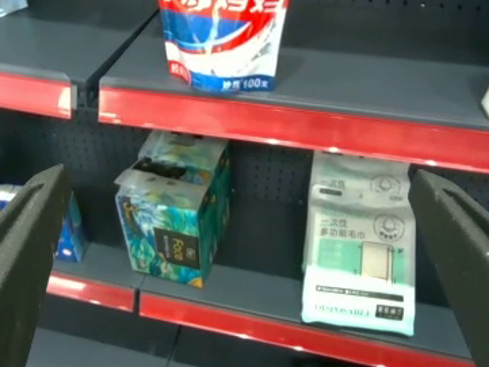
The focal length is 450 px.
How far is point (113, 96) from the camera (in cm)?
48.3
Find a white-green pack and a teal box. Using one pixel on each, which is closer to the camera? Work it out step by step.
White-green pack: pixel (359, 245), depth ≈ 69.9 cm
Teal box: pixel (169, 203), depth ≈ 62.7 cm
Comparison: 62.7 < 69.9
Closer to the camera: teal box
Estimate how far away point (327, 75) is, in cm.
49.6
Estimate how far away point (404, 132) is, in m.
0.44
